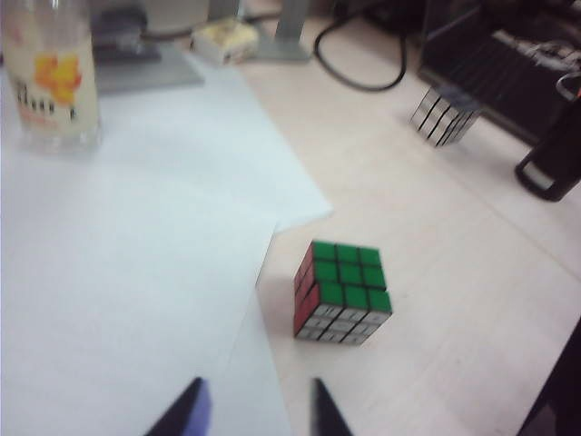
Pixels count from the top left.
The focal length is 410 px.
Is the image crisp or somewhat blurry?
It is somewhat blurry, with soft detail across the scene.

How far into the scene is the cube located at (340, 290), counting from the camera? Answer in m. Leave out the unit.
0.298

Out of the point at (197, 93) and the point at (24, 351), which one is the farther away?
point at (197, 93)

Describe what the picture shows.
A puzzle cube with green, red and white faces sits on a pale tabletop beside white paper, with another cube, a jar or bottle with an orange design, and a dark cable farther back.

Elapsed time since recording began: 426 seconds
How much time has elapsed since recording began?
426 seconds have elapsed since recording began.

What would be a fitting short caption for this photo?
Puzzle cubes on a cluttered table

